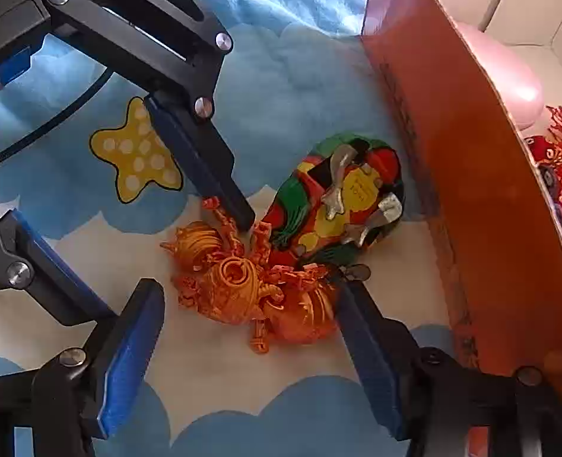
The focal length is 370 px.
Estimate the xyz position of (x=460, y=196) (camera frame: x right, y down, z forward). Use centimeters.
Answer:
(5.8, -0.9, 10.7)

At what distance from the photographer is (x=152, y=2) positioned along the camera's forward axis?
9.9 cm

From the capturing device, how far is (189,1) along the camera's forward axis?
11.0cm

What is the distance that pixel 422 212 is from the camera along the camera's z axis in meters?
0.151

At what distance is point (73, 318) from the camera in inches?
4.03

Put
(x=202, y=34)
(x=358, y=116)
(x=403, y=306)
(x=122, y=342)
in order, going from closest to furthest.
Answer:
(x=122, y=342) < (x=202, y=34) < (x=403, y=306) < (x=358, y=116)

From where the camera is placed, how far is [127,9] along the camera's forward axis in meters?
0.099

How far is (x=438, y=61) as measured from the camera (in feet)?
0.314

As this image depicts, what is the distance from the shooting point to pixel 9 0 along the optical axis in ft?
0.223

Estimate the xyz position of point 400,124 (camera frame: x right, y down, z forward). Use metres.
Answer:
(0.055, -0.045, 0.153)

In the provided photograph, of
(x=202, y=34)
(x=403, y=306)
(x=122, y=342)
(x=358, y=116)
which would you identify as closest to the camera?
(x=122, y=342)

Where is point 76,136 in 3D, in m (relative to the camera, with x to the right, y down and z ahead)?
(-0.094, -0.041, 0.145)

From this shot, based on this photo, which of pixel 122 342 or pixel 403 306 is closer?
pixel 122 342

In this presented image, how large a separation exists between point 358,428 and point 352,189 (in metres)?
0.091

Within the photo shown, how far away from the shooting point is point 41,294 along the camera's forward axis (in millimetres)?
93

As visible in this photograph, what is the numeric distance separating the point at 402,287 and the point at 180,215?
9.4 centimetres

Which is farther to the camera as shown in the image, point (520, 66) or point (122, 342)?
point (520, 66)

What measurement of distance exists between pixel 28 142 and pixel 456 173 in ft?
0.597

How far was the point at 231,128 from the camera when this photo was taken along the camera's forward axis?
155 millimetres

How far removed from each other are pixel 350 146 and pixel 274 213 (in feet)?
0.127

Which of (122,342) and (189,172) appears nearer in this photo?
(122,342)

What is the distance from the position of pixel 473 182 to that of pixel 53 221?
15.6cm

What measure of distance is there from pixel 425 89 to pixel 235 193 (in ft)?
0.257
